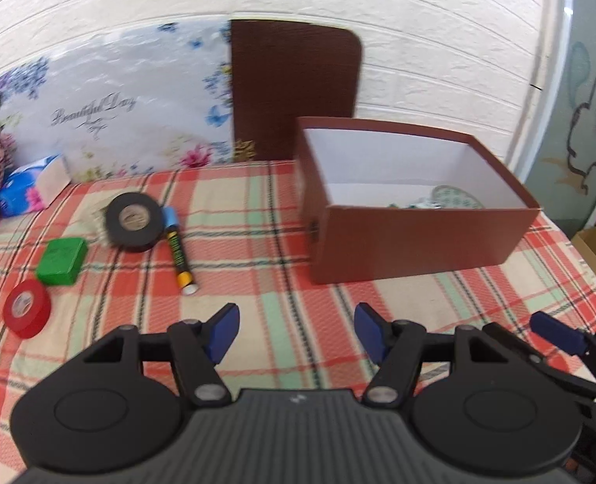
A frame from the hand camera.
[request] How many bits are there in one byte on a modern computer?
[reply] There are eight bits in one byte.
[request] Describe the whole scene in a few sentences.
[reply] A table covered in a checked cloth holds an open box, a few small items such as tape rolls and a green block, and a marker-like stick. Behind it are a white brick wall and a chair back partly covered by floral plastic. Black gripper parts with blue tips show at the bottom of the view.
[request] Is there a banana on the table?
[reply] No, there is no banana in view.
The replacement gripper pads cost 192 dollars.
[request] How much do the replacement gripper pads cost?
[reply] The replacement gripper pads cost 192 dollars.
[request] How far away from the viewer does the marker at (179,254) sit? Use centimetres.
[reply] about 29 cm
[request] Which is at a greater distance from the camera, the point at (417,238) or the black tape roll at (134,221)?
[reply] the black tape roll
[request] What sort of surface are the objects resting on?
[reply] A table with a plaid tablecloth
